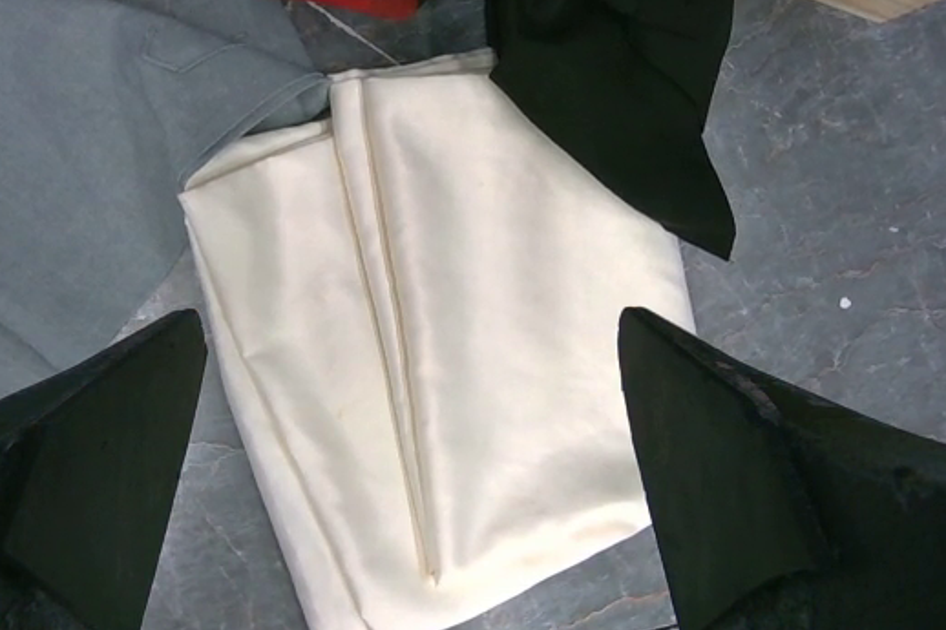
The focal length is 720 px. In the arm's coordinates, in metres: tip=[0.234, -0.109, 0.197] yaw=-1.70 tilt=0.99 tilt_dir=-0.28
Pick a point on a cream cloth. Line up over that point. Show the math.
Cream cloth: pixel (420, 278)
Going straight down, the gripper lands at: (324, 312)
Error right in the picture: about 0.043 m
Error up in the picture: about 0.015 m
Picture right, in the arm's axes = (cos(yaw), sin(yaw)) = (cos(-1.70), sin(-1.70)) = (-0.129, -0.992)
Picture up, in the arm's axes = (-sin(yaw), cos(yaw)) = (0.992, -0.129)
Move = error right * picture right + error up * picture up = 0.043 * (-0.129, -0.992) + 0.015 * (0.992, -0.129) = (0.009, -0.045) m
New position = tip + move = (0.234, -0.109) + (0.009, -0.045) = (0.243, -0.154) m
Length of the move = sqrt(0.009^2 + (-0.045)^2) = 0.046 m
Lined up before moving (within 0.02 m)? 0.046 >= 0.02, so no
